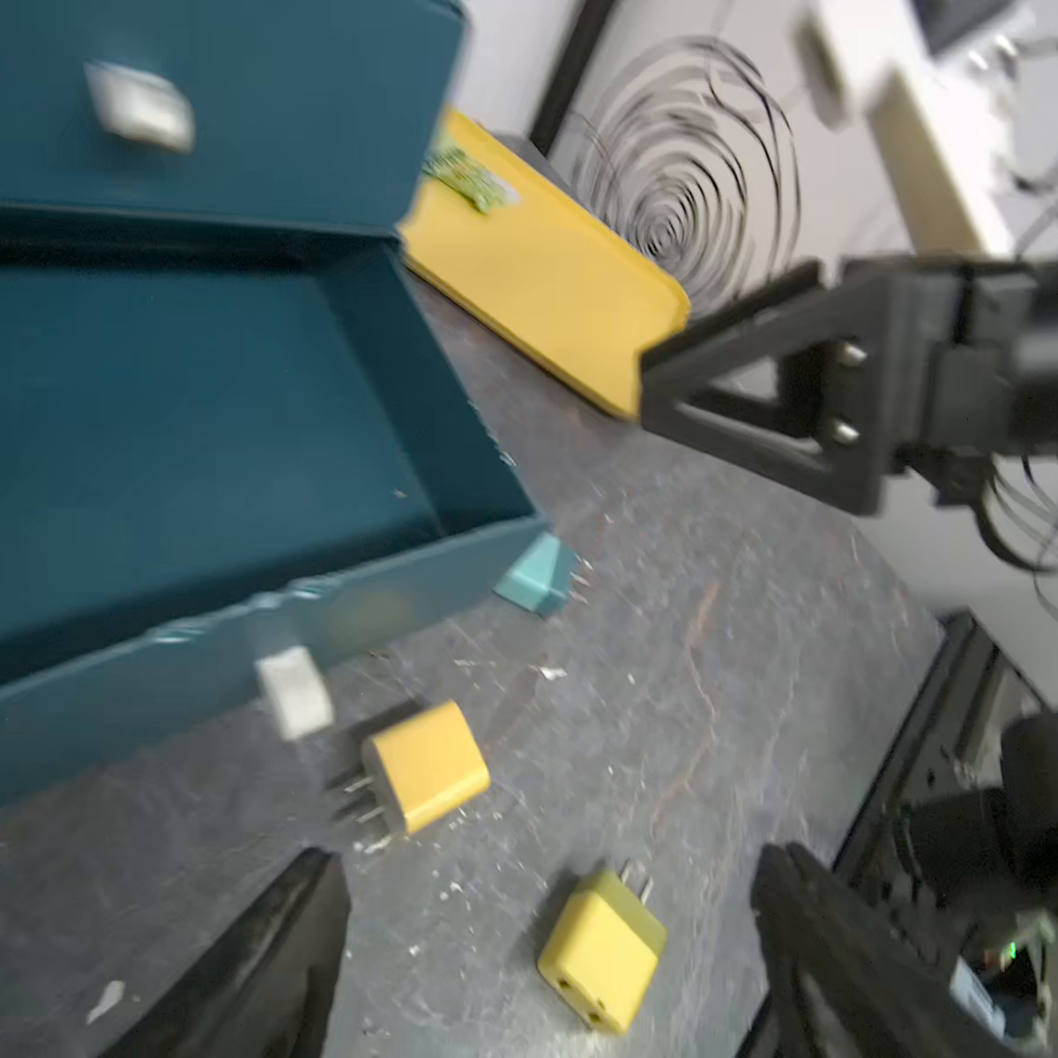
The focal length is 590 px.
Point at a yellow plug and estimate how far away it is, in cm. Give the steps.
Pixel: (599, 960)
Edge pixels: (559, 918), (656, 966)
Apparent span = sqrt((656 - 559)^2 + (966 - 918)^2) = 108 px
True span: about 4.7 cm
Distance = focal length * true span / apparent span = 590 * 4.7 / 108 = 25.7 cm
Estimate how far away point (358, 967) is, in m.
0.233
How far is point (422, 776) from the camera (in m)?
0.255
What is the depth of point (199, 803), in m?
0.237
